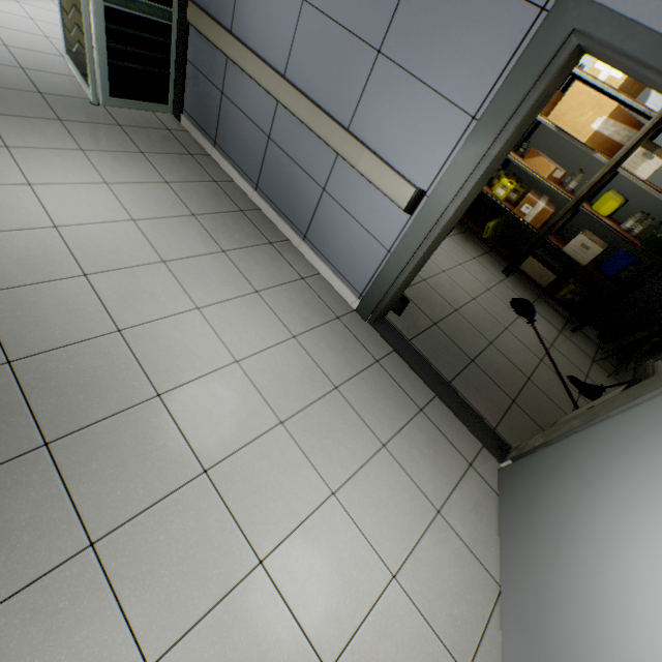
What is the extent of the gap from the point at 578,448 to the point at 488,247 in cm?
414

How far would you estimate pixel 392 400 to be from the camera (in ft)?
8.14

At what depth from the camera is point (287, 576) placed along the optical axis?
1546mm

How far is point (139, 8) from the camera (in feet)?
10.4

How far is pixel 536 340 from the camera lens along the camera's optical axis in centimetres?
397

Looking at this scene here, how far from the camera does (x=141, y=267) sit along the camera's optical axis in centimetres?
236

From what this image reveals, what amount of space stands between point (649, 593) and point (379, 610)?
1.10m

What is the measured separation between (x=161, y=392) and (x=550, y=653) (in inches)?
88.3

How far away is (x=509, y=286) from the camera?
15.4ft

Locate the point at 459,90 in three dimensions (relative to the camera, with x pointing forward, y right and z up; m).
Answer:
(1.92, 0.75, 1.39)

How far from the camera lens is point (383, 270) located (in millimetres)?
2637

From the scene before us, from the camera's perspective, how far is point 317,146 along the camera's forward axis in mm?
2729

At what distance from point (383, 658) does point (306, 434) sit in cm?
107

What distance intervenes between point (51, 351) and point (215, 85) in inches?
120

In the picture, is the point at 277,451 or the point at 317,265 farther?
the point at 317,265

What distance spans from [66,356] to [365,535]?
188 cm

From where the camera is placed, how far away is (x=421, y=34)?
1.96m

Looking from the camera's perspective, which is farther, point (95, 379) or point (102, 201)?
point (102, 201)

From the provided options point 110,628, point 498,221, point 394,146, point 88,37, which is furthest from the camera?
point 498,221

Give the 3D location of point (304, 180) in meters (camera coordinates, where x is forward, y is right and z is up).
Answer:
(2.94, -0.23, 1.34)

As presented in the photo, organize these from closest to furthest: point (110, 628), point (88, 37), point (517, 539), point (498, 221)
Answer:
point (110, 628), point (517, 539), point (88, 37), point (498, 221)

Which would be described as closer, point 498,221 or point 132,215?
point 132,215

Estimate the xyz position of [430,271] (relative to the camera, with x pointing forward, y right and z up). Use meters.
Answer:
(4.04, 1.22, 0.73)
